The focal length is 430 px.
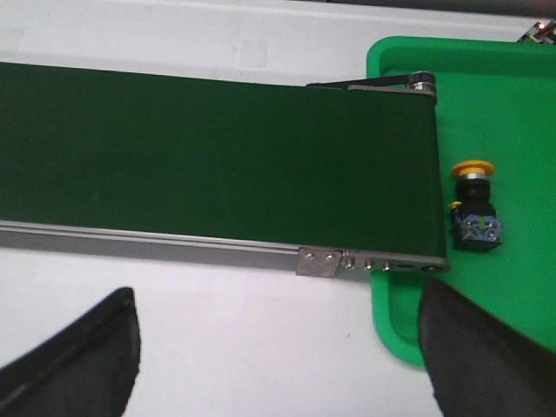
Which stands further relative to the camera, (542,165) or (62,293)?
(542,165)

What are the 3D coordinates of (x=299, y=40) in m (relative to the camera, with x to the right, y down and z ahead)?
(0.025, -0.191, 0.493)

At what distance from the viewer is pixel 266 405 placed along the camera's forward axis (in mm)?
341

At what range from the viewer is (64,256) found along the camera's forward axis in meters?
0.383

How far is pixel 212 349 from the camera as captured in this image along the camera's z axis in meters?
0.356

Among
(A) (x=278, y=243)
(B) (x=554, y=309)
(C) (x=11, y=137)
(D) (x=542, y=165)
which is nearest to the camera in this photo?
(A) (x=278, y=243)

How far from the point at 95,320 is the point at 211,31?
18.20 inches

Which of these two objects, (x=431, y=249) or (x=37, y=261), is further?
(x=37, y=261)

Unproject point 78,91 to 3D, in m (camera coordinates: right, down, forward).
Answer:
(-0.171, -0.101, 0.373)

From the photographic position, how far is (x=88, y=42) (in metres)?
0.481

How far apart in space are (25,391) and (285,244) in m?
0.259

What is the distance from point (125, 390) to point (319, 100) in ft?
1.030

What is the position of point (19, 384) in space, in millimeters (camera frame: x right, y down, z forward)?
(-41, 28, 71)

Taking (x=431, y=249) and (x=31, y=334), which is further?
(x=31, y=334)

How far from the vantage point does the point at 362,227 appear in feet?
1.083

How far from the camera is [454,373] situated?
97 millimetres

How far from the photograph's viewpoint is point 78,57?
0.472m

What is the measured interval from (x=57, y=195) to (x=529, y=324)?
0.395m

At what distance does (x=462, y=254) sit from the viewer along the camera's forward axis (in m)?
0.394

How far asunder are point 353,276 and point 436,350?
0.920 feet

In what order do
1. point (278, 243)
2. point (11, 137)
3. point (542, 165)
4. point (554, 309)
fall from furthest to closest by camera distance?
point (542, 165)
point (554, 309)
point (11, 137)
point (278, 243)

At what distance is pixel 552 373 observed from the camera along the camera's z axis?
7.2cm

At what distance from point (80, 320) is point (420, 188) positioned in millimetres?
298
